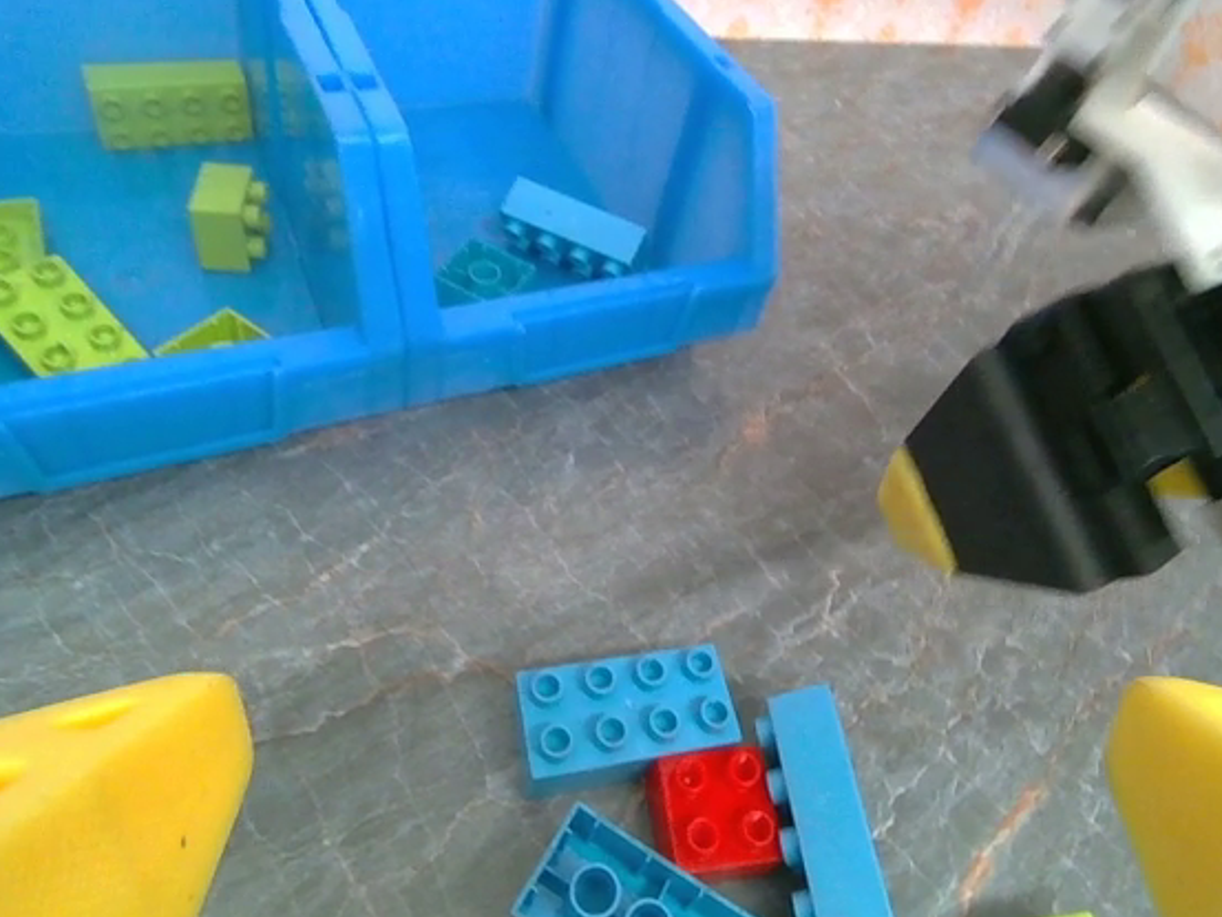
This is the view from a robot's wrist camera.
the light blue brick at x=571, y=233 camera range	381 mm
real length of the light blue brick at x=571, y=233	64 mm
the red lego width estimate	33 mm
the light blue brick at x=571, y=233 - width	30 mm
